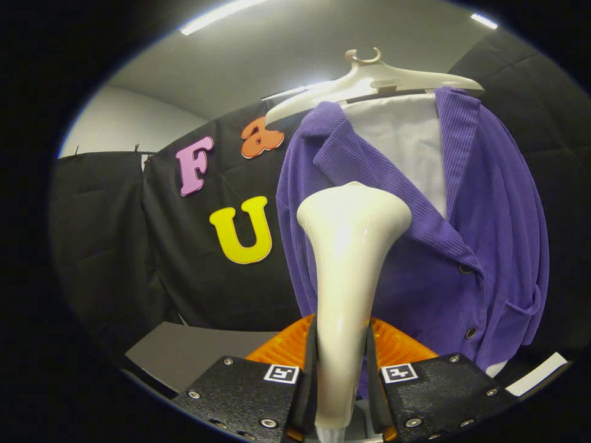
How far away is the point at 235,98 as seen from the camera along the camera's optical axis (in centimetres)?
224.6

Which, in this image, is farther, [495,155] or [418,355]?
[495,155]

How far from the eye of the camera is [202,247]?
3.087ft

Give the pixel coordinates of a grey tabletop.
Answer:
[192,351]

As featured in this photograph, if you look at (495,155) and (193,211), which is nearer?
(495,155)

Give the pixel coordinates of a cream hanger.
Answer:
(370, 80)

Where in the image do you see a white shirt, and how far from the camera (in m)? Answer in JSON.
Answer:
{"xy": [407, 141], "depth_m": 0.197}

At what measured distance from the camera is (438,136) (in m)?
0.176

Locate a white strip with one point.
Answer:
(537, 374)

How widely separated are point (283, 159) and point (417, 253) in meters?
0.794

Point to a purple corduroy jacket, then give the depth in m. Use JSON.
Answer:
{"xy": [487, 240], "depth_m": 0.150}

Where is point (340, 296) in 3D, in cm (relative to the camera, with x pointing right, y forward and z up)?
(2.6, 11.4, -5.3)

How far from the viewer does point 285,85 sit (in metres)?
2.243

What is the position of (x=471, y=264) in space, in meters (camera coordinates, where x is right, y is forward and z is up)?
(0.182, 0.148, -0.052)

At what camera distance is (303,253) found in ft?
0.815

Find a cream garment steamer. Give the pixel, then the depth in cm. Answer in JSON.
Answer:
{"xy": [346, 258], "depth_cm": 12.1}

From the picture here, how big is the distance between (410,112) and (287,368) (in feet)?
0.985

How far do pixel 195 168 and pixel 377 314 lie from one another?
1.090 m

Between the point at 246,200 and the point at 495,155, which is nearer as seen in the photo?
the point at 495,155

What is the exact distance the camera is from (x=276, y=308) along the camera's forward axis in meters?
0.857

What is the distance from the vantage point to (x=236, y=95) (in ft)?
7.144

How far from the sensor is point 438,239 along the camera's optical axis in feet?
0.527

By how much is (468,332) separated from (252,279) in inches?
34.24
